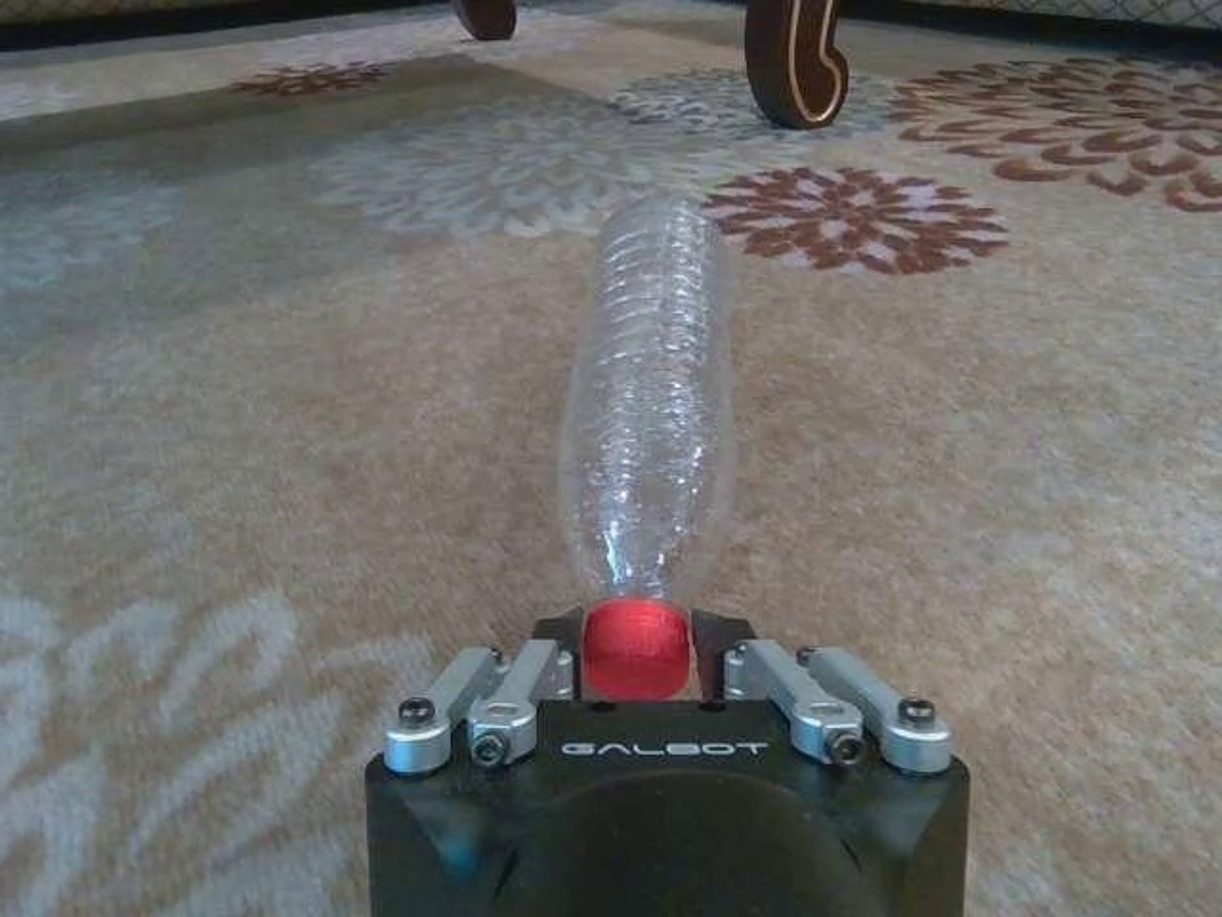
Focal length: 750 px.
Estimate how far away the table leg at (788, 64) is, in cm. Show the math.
Actual size ≈ 10.0 cm
Edges: (745, 64), (846, 64)
Size in pixels = 846 − 745 = 101 px
Depth = focal length × actual size / size in pixels = 750 × 10.0 / 101 = 74.3 cm
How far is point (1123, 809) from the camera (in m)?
0.20
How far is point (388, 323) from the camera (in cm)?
43.3
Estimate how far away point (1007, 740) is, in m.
0.21
